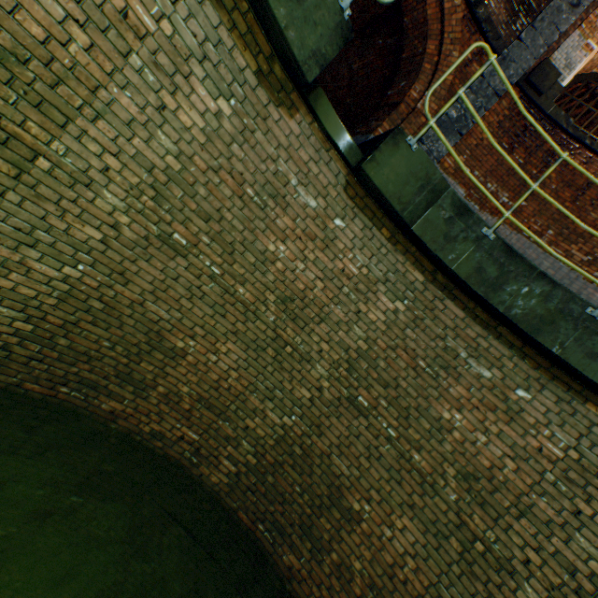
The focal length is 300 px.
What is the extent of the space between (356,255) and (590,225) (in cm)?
633

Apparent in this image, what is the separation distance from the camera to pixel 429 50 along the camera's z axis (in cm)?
650

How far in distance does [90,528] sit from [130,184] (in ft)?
15.0

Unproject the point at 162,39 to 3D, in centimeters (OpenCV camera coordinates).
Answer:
(-109, -207, 238)

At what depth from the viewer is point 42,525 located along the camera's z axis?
13.0 ft

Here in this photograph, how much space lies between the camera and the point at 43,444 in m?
3.61

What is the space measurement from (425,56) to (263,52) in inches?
223

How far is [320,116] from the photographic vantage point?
3199mm

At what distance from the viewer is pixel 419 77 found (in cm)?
660

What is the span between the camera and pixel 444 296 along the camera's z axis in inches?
158

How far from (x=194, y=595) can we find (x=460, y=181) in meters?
9.10

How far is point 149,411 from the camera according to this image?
12.8ft

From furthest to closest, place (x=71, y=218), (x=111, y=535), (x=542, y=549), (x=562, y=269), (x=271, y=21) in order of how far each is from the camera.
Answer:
(x=562, y=269) > (x=111, y=535) > (x=542, y=549) > (x=71, y=218) > (x=271, y=21)

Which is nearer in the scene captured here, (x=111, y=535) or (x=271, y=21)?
(x=271, y=21)

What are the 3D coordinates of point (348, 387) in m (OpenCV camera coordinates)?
(0.68, 1.20, 4.07)

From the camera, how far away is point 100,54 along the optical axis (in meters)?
2.23

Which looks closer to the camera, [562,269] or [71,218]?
[71,218]

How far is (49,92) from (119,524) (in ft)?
16.6

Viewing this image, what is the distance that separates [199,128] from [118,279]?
1.75 metres

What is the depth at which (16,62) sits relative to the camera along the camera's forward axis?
2002 millimetres

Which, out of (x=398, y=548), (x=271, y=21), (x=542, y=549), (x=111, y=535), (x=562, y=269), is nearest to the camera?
(x=271, y=21)

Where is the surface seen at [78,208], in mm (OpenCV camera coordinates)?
(-1984, -813, 2695)
